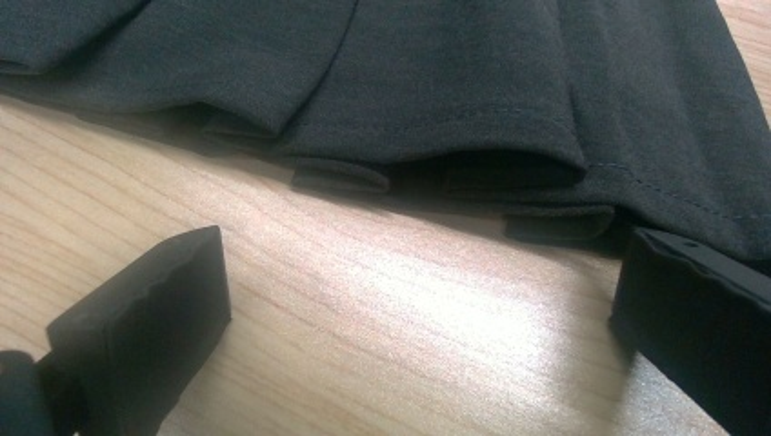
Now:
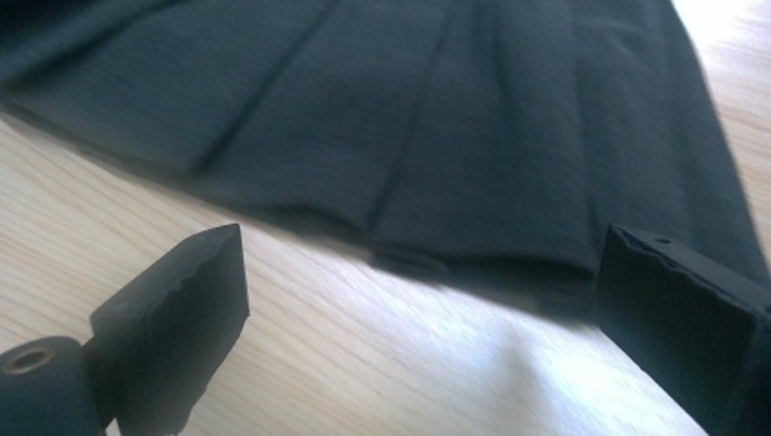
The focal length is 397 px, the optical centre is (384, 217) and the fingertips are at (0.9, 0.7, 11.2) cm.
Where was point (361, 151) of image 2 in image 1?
[281, 50]
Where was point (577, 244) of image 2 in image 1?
[557, 131]
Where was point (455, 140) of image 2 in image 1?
[399, 33]
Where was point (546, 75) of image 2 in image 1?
out of view
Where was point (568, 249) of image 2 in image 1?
[545, 137]
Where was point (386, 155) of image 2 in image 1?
[312, 53]
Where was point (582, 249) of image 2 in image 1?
[564, 138]
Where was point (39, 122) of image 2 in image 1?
out of view
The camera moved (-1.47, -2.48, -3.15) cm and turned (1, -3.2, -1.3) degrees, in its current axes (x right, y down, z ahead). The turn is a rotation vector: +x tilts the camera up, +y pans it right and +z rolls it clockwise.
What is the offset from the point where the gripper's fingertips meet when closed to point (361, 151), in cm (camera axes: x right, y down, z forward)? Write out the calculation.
Same point in image 1: (281, 50)
Lens distortion: small
With the camera's turn undone = (281, 50) rotated by (-1, 3.2, 1.3) degrees = (309, 58)
Parallax in y = 58 − 151 = -93 px
Pixels from centre = 58 − 217 = -159 px
Depth = (focal length × move down − pixels from centre × move ahead) / parallax = (397 × (-2.48) − (-159) × (-3.15)) / (-93) = (-984.56 − 500.85) / (-93) = -1485.41 / (-93) = 16.0 cm
Right of the camera = (x − centre x) × depth / focal length = (361 − 384) × 16.0 / 397 = -0.9 cm
Down from the camera = (y − centre y) × depth / focal length = (151 − 217) × 16.0 / 397 = -2.7 cm
From the fingertips = (right, down, depth) − fingertips = (-0.9, -2.7, 16.0) − (0.9, 0.7, 11.2) = (-1.8, -3.4, 4.8) cm
Would the fingertips close on that exact spot? no
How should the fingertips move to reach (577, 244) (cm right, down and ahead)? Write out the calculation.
Same point in image 1: (557, 131)
Lens distortion: small
With the camera's turn undone = (557, 131) rotated by (-1, 3.2, 1.3) degrees = (585, 140)
Parallax in y = 140 − 244 = -104 px
Pixels from centre = 140 − 217 = -77 px
Depth = (focal length × move down − pixels from centre × move ahead) / parallax = (397 × (-2.48) − (-77) × (-3.15)) / (-104) = (-984.56 − 242.55) / (-104) = -1227.11 / (-104) = 11.8 cm
Right of the camera = (x − centre x) × depth / focal length = (577 − 384) × 11.8 / 397 = 5.7 cm
Down from the camera = (y − centre y) × depth / focal length = (244 − 217) × 11.8 / 397 = 0.8 cm
From the fingertips = (right, down, depth) − fingertips = (5.7, 0.8, 11.8) − (0.9, 0.7, 11.2) = (4.8, 0.1, 0.6) cm
Would the fingertips close on that exact spot? maybe
